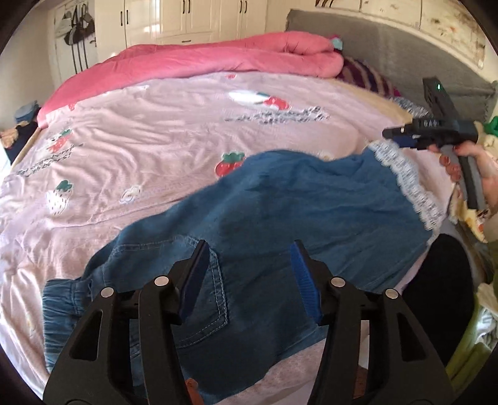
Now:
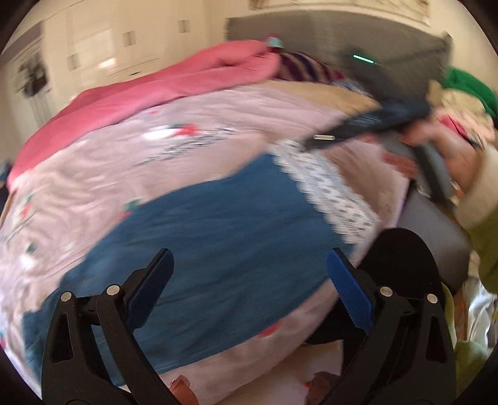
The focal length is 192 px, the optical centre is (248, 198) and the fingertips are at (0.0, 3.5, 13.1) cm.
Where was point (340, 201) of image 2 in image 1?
[420, 195]
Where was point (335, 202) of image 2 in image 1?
[417, 196]
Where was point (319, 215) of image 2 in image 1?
[409, 203]
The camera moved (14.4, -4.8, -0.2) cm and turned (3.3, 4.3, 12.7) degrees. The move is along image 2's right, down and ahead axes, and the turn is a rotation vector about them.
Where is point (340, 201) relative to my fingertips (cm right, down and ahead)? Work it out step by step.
In image 1: (420, 195)
Lens distortion: too large to triangulate
Depth ≈ 24.4 cm
Right of the camera ≈ 12.7 cm
Down from the camera ≈ 0.4 cm
Offset = (right, down, depth) - fingertips = (12.7, 0.4, 24.4) - (0.0, 3.5, 13.1) = (12.7, -3.1, 11.3) cm
Between the fingers? no
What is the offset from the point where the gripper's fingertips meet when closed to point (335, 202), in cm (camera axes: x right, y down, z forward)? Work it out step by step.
In image 1: (417, 196)
Lens distortion: too large to triangulate
Depth ≈ 24.4 cm
Right of the camera ≈ 11.9 cm
Down from the camera ≈ 0.5 cm
Offset = (right, down, depth) - fingertips = (11.9, 0.5, 24.4) - (0.0, 3.5, 13.1) = (11.9, -3.0, 11.3) cm
Between the fingers? no
